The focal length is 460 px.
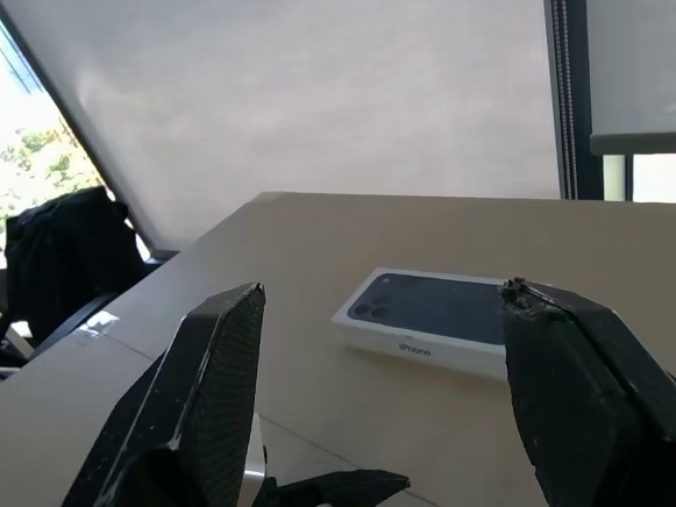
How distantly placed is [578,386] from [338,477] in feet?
0.69

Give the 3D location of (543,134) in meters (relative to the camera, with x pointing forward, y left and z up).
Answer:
(0.694, -0.311, 0.180)

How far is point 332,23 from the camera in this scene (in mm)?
793

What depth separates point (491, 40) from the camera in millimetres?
666

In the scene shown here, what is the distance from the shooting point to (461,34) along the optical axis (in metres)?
0.69

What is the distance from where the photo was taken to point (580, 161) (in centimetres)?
65.2

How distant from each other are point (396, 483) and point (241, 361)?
206mm

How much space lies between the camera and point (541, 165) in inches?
28.30

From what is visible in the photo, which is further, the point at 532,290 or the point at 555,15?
the point at 555,15

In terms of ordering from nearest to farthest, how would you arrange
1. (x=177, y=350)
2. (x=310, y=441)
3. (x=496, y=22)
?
(x=177, y=350) < (x=310, y=441) < (x=496, y=22)

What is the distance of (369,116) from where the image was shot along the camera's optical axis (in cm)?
85.6

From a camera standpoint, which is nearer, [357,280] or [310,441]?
[310,441]

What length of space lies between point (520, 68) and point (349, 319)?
48.3 cm

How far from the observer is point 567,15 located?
23.10 inches

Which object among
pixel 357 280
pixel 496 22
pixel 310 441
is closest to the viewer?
pixel 310 441

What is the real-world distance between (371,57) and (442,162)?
0.22 m

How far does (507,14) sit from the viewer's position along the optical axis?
2.089 ft

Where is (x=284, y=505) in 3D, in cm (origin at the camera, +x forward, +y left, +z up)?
(22.4, 2.6, -12.5)

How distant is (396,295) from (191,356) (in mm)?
366

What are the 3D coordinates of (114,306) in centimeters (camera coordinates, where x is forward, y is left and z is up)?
(69.8, 34.2, -8.1)

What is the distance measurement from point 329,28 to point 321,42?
31 mm

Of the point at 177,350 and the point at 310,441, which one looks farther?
the point at 310,441

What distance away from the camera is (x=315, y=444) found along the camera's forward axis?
351 millimetres
